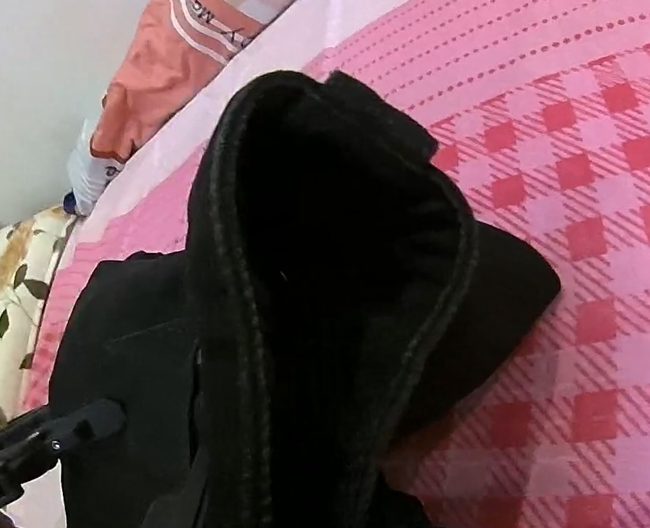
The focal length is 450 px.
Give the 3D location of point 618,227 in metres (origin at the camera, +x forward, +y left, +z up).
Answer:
(0.112, -0.087, 0.015)

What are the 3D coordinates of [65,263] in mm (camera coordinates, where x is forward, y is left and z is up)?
(701, 456, 16)

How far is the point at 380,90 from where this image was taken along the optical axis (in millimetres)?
226

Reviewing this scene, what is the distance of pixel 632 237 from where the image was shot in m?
0.108

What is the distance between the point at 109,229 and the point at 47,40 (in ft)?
1.247

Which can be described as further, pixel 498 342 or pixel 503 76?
pixel 503 76

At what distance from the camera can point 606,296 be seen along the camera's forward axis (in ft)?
0.353

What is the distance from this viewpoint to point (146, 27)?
0.500m

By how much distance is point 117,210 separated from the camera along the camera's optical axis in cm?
55.1

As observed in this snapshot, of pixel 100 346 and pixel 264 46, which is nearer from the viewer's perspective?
pixel 100 346

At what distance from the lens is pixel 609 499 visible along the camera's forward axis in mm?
83

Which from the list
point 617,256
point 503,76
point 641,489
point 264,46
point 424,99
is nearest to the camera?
point 641,489

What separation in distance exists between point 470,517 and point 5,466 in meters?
0.190

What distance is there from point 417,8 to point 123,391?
27.3 cm

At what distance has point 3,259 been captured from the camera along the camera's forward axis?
0.759 meters

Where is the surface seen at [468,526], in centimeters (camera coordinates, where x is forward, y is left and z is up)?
(10.5, -4.2, -7.1)

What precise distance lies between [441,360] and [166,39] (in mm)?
515

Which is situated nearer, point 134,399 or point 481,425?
point 481,425

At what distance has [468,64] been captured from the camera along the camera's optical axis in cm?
18.7

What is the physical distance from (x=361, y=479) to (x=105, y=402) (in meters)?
0.158

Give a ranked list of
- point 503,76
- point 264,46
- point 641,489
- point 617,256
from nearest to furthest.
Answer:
1. point 641,489
2. point 617,256
3. point 503,76
4. point 264,46

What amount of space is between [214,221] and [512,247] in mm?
91

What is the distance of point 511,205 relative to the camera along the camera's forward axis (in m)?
0.143
